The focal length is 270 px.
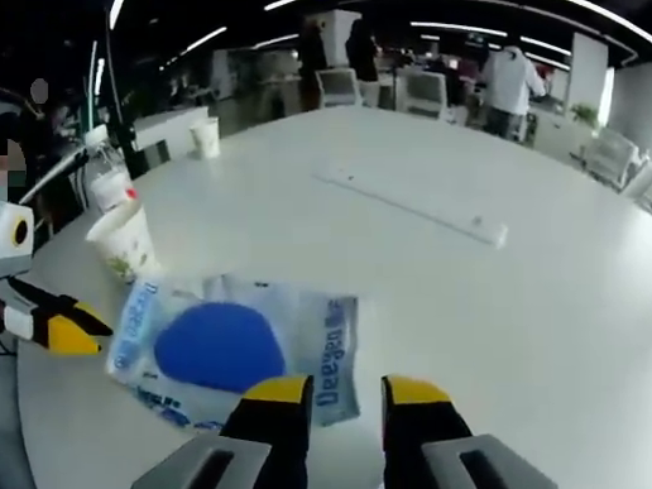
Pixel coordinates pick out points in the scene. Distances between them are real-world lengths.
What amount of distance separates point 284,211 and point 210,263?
0.119 metres

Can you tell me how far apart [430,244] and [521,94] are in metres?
2.447

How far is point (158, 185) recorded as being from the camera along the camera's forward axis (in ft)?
1.612

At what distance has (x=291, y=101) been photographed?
4221mm

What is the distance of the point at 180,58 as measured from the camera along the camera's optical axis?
327.3 cm

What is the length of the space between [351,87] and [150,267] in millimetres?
2556

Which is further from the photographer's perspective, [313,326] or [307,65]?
[307,65]

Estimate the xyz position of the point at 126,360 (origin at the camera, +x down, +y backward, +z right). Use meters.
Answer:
(0.095, -0.165, -0.172)

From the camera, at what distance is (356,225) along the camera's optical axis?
0.308 metres

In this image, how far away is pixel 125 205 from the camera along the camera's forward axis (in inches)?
9.41

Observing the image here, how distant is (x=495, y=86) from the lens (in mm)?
1721

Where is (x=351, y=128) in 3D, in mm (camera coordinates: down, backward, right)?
(-314, -671, 66)

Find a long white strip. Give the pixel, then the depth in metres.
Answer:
(411, 204), 0.341 metres

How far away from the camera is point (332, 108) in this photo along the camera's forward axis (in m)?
0.954

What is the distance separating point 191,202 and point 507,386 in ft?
1.529

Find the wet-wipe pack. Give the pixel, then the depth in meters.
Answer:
(240, 343), 0.181 meters

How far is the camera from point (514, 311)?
0.631 ft

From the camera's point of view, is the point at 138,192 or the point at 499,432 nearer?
the point at 499,432

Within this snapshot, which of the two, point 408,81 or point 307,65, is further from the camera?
point 307,65
